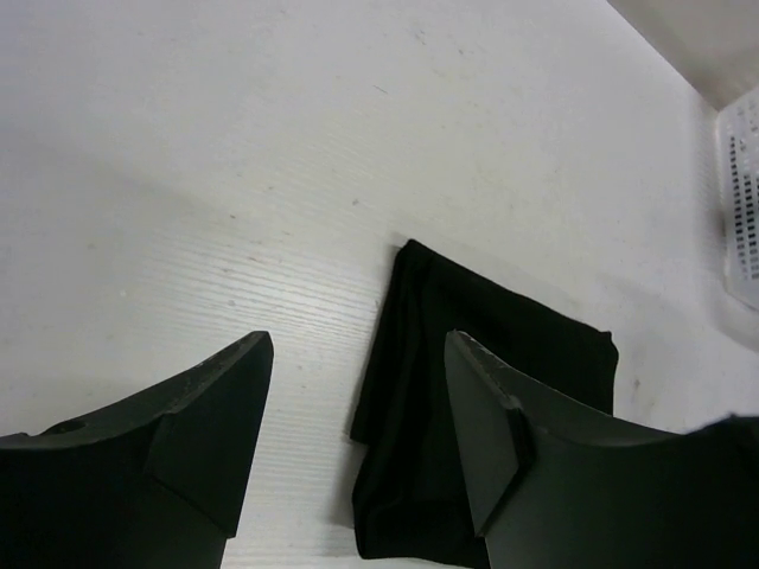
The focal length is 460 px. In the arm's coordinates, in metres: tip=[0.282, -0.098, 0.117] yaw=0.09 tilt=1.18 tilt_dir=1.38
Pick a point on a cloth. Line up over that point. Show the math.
Cloth: pixel (409, 491)
Going straight down, the gripper lands at: (245, 361)
Gap right in the image ≈ 0.091 m
Gap up in the image ≈ -0.070 m
Image right, in the arm's axes = (cos(yaw), sin(yaw)) = (cos(0.09), sin(0.09)) = (0.996, 0.090)
Image up, in the arm's axes = (-sin(yaw), cos(yaw)) = (-0.090, 0.996)
Move = gap right × image right + gap up × image up = 0.091 × (0.996, 0.090) + (-0.070) × (-0.090, 0.996) = (0.097, -0.062) m
Goal = tip + move = (0.282, -0.098) + (0.097, -0.062) = (0.379, -0.160) m
Length of the move = √(0.097² + (-0.062)²) = 0.115 m
Lined up already (within 0.02 m)? 0.115 ≥ 0.02, so no
